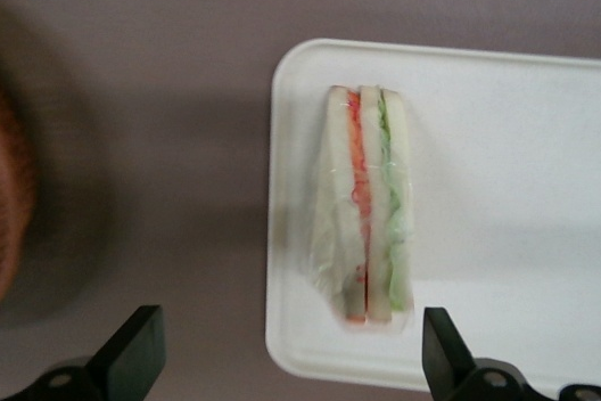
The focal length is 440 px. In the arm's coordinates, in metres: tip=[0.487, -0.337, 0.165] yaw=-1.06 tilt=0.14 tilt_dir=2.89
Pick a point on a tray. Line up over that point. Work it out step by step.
Tray: pixel (543, 188)
Where the gripper would land: (328, 198)
Offset right in the picture ≈ 0.148 m
Offset up in the picture ≈ -0.002 m
Picture right, in the arm's axes = (cos(yaw), sin(yaw)) = (cos(-1.06), sin(-1.06)) = (0.489, -0.872)
Picture up, in the arm's axes = (-sin(yaw), cos(yaw)) = (0.872, 0.489)
Move = offset right * picture right + offset up * picture up = 0.148 * (0.489, -0.872) + (-0.002) * (0.872, 0.489) = (0.071, -0.130) m
Target = tip + move = (0.487, -0.337) + (0.071, -0.130) = (0.558, -0.467) m
Distance to move = sqrt(0.071^2 + (-0.130)^2) = 0.148 m
Lined up already (within 0.02 m)? 0.148 >= 0.02, so no
